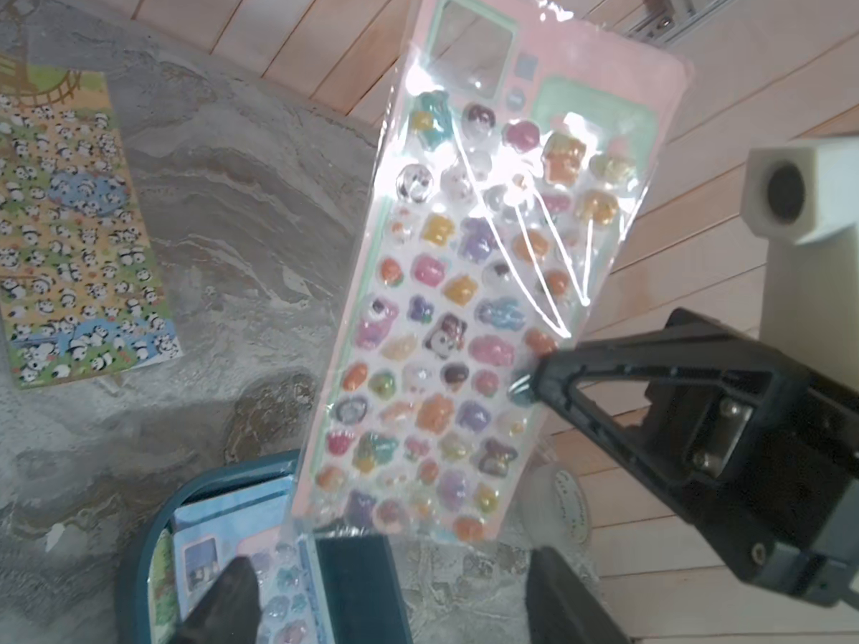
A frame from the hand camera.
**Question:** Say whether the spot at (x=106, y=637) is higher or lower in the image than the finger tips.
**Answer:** In the image, the spot at (x=106, y=637) appears lower than the finger tips.

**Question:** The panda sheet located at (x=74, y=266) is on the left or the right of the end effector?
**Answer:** From what I can see, left.

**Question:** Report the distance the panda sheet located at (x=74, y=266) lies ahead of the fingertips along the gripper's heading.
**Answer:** Something like 8.9 inches.

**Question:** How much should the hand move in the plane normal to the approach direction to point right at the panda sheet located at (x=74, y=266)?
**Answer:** It's 8.2 inches to the left and 1.4 inches down in the gripper's frame.

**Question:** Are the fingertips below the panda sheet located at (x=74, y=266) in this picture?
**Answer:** Yes.

